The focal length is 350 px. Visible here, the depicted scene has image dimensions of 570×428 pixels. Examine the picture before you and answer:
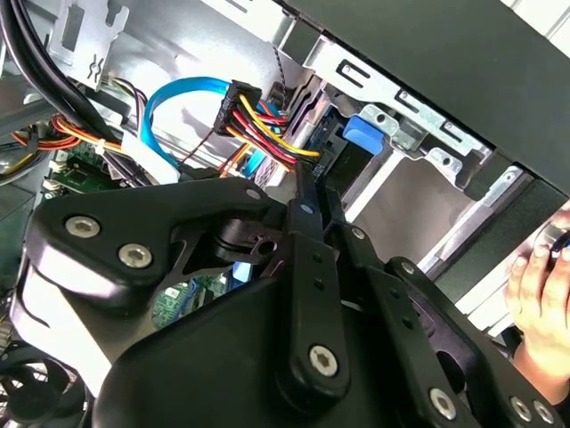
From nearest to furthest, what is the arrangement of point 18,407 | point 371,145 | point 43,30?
point 371,145, point 43,30, point 18,407

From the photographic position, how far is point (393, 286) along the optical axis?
0.312ft

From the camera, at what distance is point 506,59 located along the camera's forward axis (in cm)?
11.8

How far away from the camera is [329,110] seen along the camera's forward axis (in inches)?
6.02

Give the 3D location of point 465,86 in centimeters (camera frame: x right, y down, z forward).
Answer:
(6.3, -4.4, 12.2)

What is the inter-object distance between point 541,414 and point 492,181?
0.303 ft

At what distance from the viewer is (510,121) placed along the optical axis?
0.128 meters

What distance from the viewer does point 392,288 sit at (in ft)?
0.308

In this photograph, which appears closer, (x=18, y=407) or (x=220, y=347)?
(x=220, y=347)

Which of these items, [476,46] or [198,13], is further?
[198,13]

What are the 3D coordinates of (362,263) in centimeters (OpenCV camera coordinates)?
(2.4, 1.6, 10.7)

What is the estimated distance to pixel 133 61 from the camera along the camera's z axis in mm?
277

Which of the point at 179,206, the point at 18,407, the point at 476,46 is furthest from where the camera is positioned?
the point at 18,407

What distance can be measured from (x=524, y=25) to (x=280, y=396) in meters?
0.132

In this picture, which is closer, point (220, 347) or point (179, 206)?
point (220, 347)

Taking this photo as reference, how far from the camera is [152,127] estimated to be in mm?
303

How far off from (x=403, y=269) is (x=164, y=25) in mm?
254

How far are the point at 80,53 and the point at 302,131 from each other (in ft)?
0.535

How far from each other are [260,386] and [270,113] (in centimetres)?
15.4

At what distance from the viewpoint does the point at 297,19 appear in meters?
0.115

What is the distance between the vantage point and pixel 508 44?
115mm

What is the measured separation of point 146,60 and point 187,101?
43mm

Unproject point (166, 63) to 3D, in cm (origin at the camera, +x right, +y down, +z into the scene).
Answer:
(-9.4, -11.8, 27.8)
